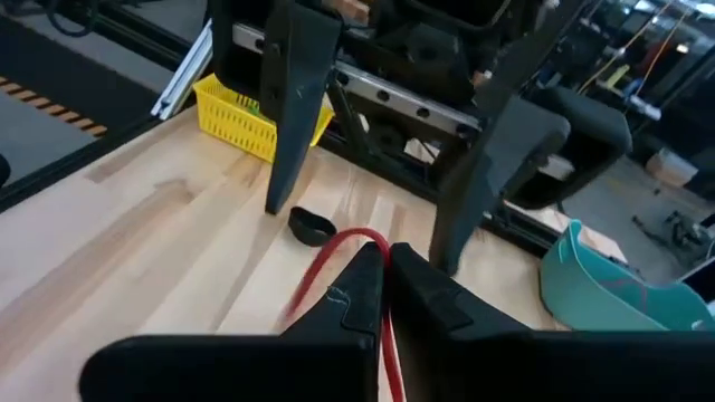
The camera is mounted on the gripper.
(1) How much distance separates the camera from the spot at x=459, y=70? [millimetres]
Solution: 157
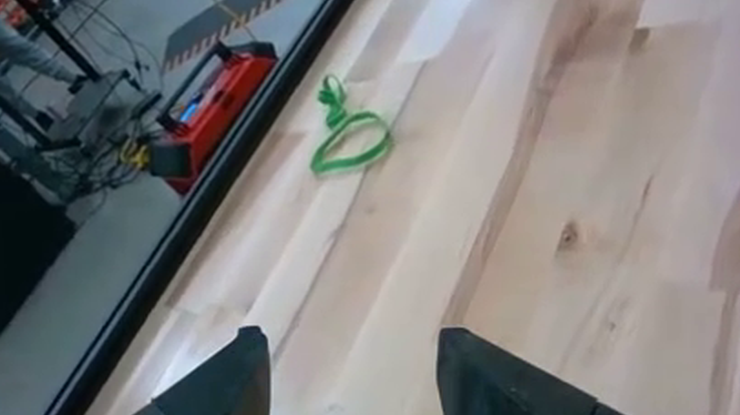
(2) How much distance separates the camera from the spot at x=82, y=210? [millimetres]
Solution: 2588
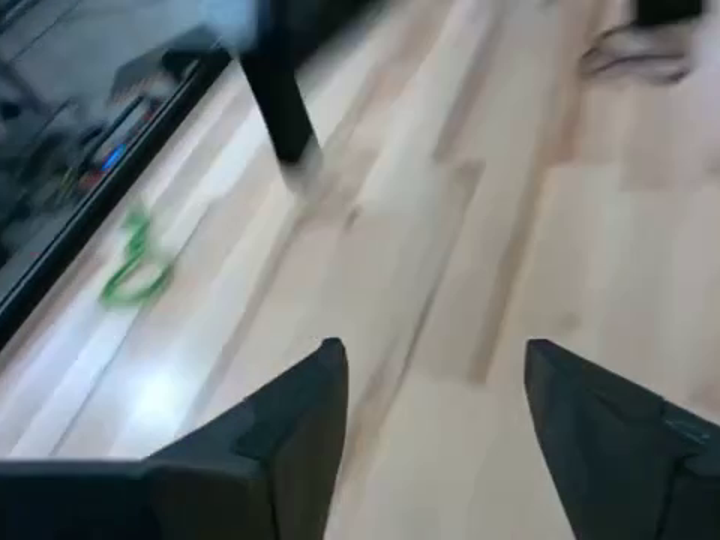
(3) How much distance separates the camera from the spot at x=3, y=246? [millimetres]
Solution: 2366
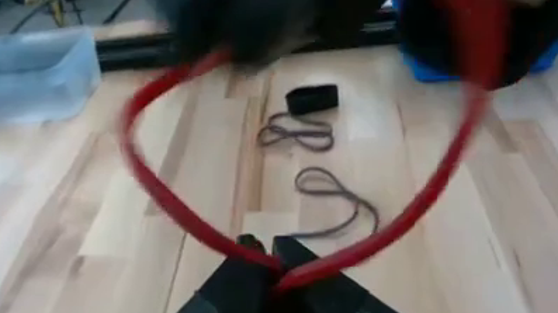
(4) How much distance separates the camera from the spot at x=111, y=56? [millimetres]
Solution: 601
